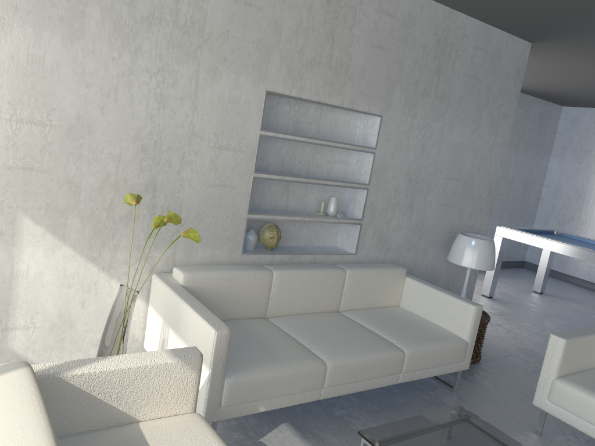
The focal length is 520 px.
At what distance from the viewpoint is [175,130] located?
108 inches

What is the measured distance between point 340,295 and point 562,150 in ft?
19.1

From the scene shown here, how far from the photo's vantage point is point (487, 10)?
3.54 meters

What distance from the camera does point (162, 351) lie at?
6.27ft

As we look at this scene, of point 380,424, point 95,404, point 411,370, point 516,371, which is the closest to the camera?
point 95,404

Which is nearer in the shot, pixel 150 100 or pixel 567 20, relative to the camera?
pixel 150 100

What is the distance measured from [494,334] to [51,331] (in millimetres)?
3632

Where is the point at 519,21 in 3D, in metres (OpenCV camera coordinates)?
(1.59, -1.44, 3.68)

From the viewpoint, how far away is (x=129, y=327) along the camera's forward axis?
2341 mm

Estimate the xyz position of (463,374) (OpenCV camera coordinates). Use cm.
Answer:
(117, 107, 362)

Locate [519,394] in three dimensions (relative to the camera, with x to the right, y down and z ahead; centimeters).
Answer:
(149, 115, 346)

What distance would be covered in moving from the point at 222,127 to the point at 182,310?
1048 millimetres

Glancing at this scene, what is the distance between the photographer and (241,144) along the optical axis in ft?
9.73

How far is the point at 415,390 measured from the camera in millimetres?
3260

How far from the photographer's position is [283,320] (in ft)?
9.96

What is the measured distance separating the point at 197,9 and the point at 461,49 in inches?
81.8

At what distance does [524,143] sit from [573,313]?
104 inches

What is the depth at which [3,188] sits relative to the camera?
92.2 inches

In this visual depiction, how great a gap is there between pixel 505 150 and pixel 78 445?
392cm

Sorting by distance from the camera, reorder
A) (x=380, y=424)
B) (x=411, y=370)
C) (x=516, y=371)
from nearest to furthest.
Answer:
(x=380, y=424) < (x=411, y=370) < (x=516, y=371)

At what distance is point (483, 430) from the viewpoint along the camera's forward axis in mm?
2528

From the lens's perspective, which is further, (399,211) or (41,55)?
(399,211)

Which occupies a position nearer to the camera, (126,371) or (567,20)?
(126,371)
